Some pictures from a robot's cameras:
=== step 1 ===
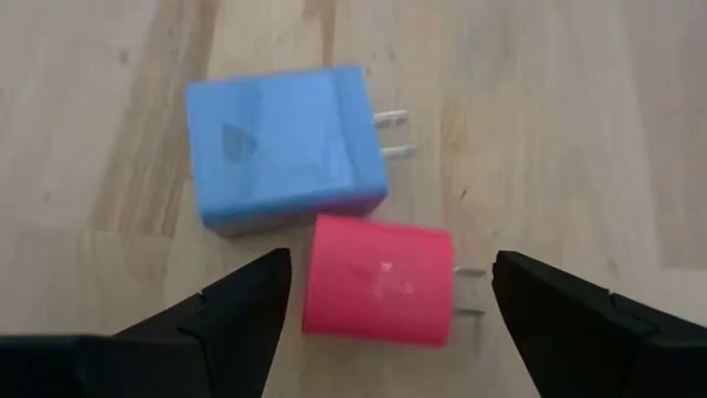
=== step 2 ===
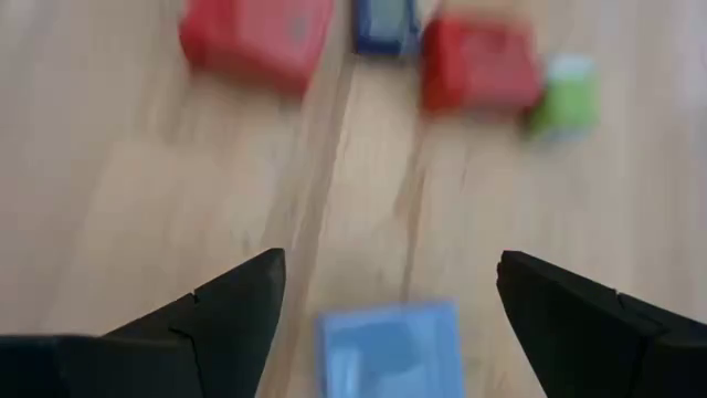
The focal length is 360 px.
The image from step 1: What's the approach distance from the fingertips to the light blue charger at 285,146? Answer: About 0.007 metres along the axis.
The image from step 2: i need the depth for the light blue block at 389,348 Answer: Around 0.134 metres.
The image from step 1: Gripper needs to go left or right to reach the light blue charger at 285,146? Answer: Pretty sure it's left.
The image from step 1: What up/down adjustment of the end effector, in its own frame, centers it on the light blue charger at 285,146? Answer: Estimate: 0.034 metres up.
